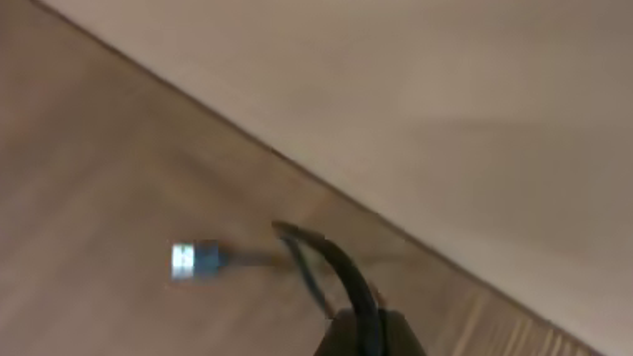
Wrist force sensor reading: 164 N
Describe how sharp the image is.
Blurry and low in detail.
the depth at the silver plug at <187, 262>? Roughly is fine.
33 cm
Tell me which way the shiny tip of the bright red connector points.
The connector is dark rather than bright red, and its shiny tip points to the left.
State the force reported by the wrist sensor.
The wrist sensor reports a force of 164 N.
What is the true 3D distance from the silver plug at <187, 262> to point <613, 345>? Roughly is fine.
26 cm
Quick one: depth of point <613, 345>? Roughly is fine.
31 cm
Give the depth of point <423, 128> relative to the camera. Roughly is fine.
24 cm
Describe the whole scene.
A blurry, tilted view shows a brown, wood-like surface meeting a plain beige area along a diagonal edge. A dark cable with a shiny metal-tipped connector lies on the brown surface. A dark, curved object rises from the bottom edge of the view.
